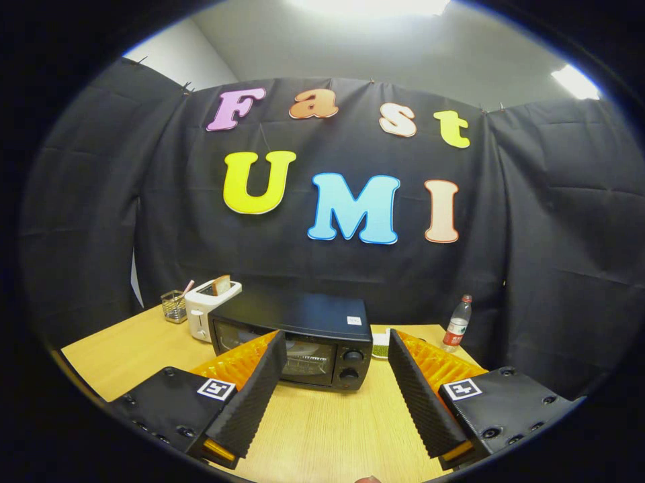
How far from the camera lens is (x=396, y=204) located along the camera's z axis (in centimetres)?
86.3

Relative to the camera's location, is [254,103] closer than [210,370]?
No

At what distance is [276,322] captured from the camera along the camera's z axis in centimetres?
38.7

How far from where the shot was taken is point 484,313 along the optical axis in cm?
74.5

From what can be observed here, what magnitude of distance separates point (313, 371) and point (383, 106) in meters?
1.244

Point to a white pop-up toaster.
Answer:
(209, 305)

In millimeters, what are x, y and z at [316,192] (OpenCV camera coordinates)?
(-26, -228, 878)

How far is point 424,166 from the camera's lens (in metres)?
0.861

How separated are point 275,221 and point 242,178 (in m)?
0.272

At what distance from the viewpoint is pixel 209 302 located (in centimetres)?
49.6

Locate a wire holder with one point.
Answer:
[174,305]

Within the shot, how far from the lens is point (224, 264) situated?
885 millimetres

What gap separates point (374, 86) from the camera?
882 mm

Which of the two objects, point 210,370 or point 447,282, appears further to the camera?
point 447,282

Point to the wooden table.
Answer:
(129, 351)

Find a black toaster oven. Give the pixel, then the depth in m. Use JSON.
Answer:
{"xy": [299, 338], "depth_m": 0.354}

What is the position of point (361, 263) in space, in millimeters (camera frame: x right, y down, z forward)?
(157, 103, 868)

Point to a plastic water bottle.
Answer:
(457,323)

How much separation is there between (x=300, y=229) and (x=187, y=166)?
69.1 cm

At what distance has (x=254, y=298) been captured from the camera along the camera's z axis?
0.504m

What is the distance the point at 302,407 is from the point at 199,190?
39.50 inches

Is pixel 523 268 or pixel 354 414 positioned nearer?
pixel 354 414
